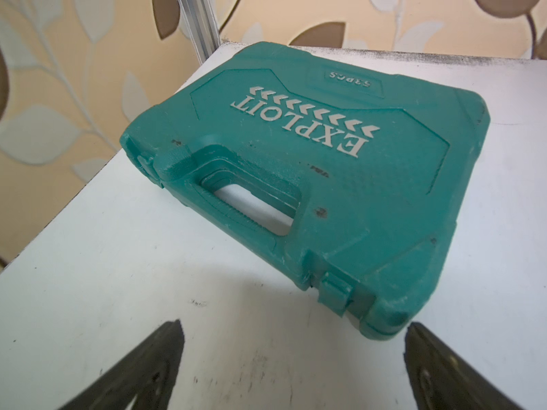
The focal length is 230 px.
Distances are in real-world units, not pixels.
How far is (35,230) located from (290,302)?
27.2cm

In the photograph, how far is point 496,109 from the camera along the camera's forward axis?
9.26 inches

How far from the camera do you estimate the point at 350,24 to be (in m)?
0.347

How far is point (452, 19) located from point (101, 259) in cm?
49.0

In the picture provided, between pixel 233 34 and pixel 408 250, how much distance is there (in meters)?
0.458

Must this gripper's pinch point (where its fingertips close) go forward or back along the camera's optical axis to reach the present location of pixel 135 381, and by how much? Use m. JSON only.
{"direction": "back", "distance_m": 0.022}

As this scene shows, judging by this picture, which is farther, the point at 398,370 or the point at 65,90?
the point at 65,90

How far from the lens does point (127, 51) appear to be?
306mm

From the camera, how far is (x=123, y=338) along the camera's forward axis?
0.515ft

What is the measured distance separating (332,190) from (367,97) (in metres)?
0.097

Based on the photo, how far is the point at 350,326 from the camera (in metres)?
0.140

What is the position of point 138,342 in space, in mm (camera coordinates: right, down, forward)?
(-85, 82, 155)

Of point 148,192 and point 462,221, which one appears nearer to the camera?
point 462,221

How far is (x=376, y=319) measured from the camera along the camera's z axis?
0.101 meters

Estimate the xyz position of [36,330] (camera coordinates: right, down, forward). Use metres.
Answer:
(-0.159, 0.079, 0.169)

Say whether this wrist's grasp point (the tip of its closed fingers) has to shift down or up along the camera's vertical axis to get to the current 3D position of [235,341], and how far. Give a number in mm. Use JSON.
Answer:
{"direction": "down", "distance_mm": 30}

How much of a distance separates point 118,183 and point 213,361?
18.8 centimetres

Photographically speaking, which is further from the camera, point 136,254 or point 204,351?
point 136,254

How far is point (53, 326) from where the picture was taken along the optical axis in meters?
0.169

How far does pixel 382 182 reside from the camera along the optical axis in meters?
0.131

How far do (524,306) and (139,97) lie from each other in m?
0.442

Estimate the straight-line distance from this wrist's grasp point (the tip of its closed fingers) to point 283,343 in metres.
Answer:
0.055

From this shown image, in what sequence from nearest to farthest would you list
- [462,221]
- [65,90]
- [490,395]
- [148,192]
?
[490,395] < [462,221] < [148,192] < [65,90]

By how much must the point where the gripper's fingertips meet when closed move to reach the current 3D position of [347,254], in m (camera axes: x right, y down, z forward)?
(0.028, -0.028, 0.014)

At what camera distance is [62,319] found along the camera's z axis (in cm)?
17.0

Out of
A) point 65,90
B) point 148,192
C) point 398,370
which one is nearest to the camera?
point 398,370

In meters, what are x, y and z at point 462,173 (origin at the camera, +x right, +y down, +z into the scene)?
(0.114, -0.018, 0.127)
